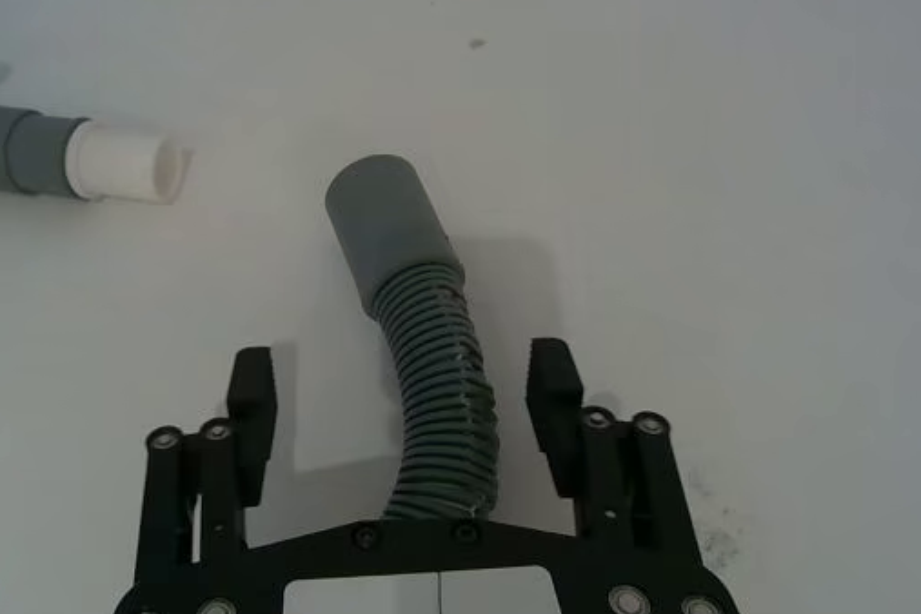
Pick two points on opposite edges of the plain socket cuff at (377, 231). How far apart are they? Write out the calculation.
True span ≈ 2.4 cm
Opposite edges: (343, 246), (432, 207)
Span in pixels = sqrt((432 - 343)^2 + (246 - 207)^2) = 97 px
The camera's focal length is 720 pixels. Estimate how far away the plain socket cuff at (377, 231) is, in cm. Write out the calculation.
Distance from the camera = focal length * true span / span in pixels = 720 * 2.4 / 97 = 17.8 cm
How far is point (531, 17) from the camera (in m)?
0.228
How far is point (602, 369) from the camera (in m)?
0.170
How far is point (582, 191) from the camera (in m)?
0.194
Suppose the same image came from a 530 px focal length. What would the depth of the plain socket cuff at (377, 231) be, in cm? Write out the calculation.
Distance from the camera = focal length * true span / span in pixels = 530 * 2.4 / 97 = 13.1 cm
